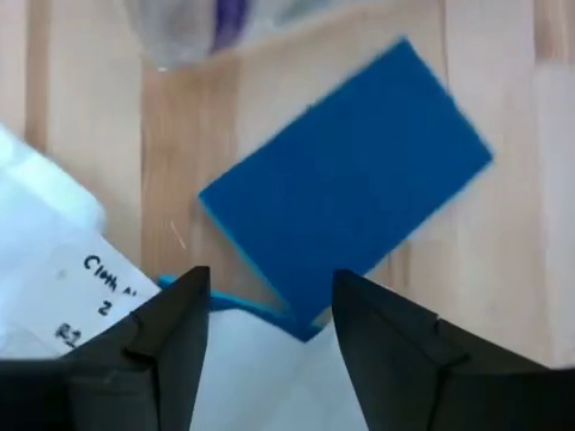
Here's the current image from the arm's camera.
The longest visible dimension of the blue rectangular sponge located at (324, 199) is 10.4 cm.
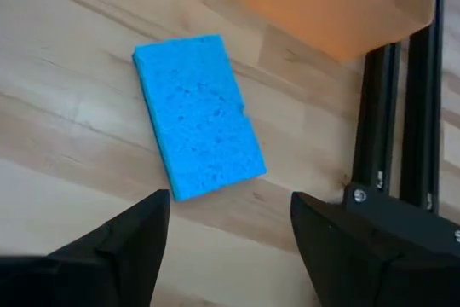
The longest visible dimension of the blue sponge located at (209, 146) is 10.2 cm.
